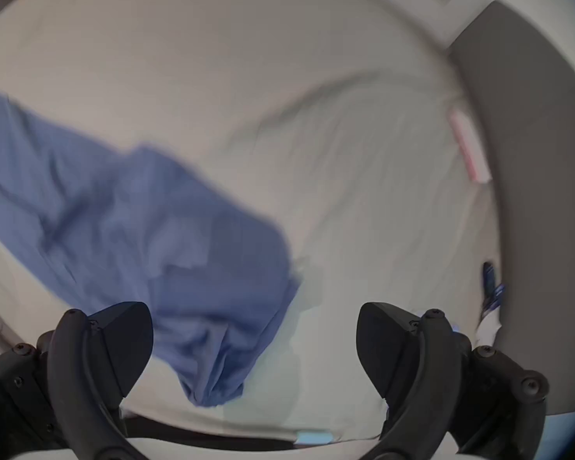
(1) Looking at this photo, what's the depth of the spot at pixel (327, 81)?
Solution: 295 millimetres
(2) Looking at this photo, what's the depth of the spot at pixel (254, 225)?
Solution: 222 millimetres
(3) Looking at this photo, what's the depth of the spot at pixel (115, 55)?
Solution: 180 millimetres
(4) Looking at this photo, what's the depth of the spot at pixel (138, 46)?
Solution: 194 millimetres
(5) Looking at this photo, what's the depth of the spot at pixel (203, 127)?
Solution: 216 millimetres
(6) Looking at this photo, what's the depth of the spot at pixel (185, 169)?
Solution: 204 millimetres
